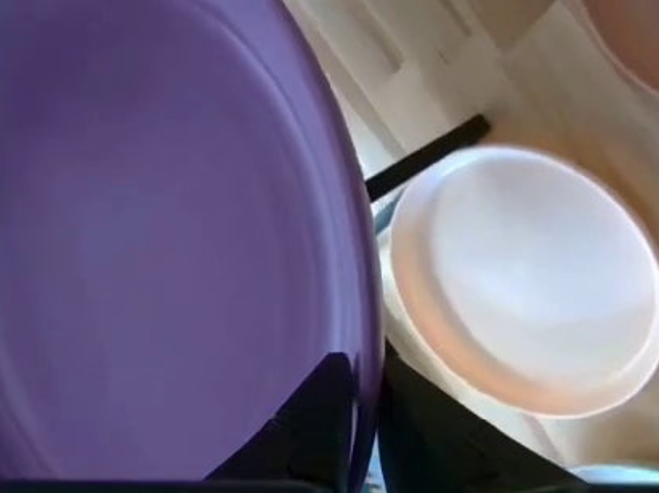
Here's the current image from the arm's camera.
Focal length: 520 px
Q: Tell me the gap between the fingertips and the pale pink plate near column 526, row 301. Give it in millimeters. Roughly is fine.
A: 267 millimeters.
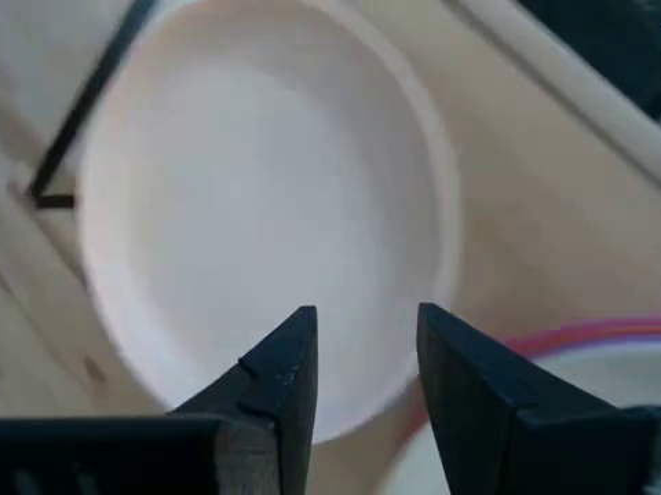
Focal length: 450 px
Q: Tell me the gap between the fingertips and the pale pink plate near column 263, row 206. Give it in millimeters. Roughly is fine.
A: 117 millimeters.
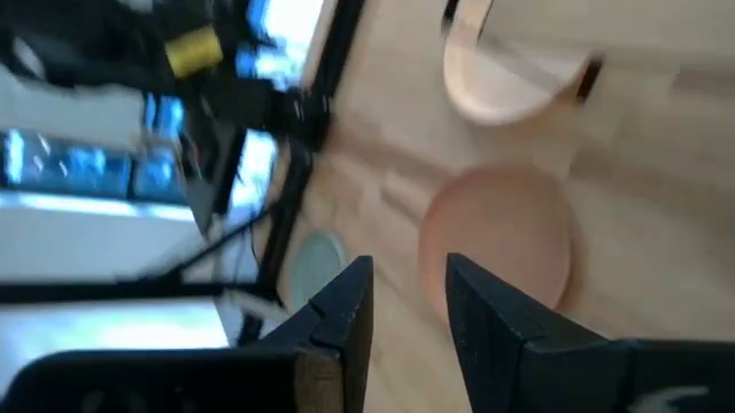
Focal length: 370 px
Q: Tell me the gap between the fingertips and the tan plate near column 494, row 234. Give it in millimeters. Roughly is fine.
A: 326 millimeters.
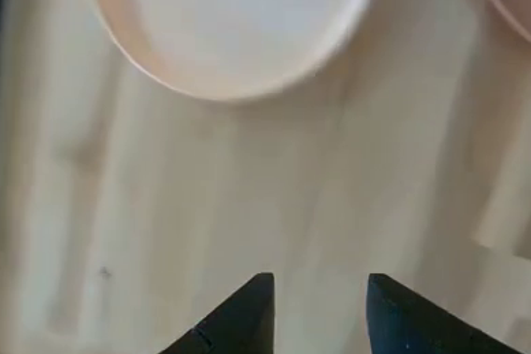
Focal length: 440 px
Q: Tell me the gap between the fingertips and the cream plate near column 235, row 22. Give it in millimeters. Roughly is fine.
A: 238 millimeters.
